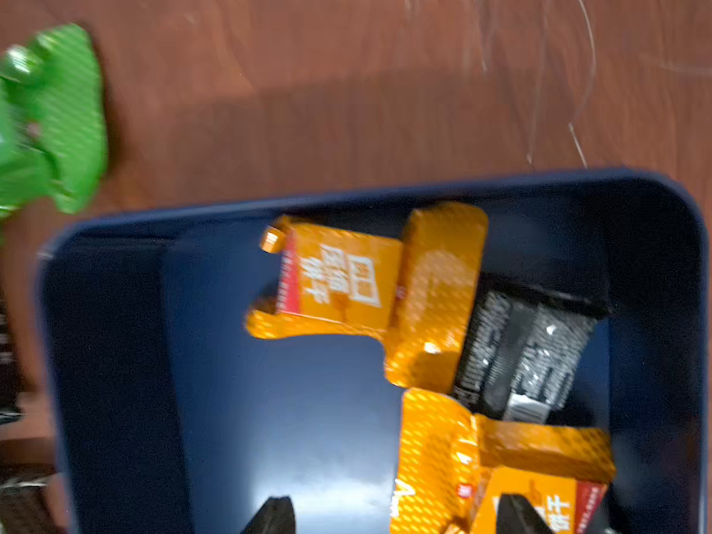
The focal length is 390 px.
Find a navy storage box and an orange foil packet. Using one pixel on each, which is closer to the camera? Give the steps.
Navy storage box: pixel (205, 419), depth ≈ 17.2 cm
Orange foil packet: pixel (469, 458), depth ≈ 14.3 cm
Comparison: 14.3 < 17.2
Closer: orange foil packet
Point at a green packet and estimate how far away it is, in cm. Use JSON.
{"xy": [3, 135], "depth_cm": 15.0}
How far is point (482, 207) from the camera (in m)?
0.159
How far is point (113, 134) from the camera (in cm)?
16.4
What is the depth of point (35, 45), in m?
0.155
